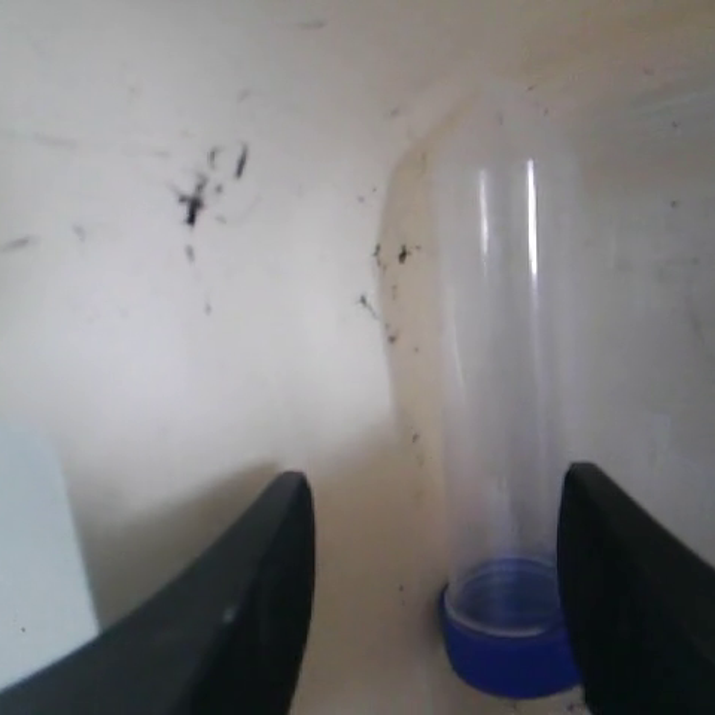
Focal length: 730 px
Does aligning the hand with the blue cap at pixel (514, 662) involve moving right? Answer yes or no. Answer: yes
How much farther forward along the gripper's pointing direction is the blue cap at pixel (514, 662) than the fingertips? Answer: 8 millimeters
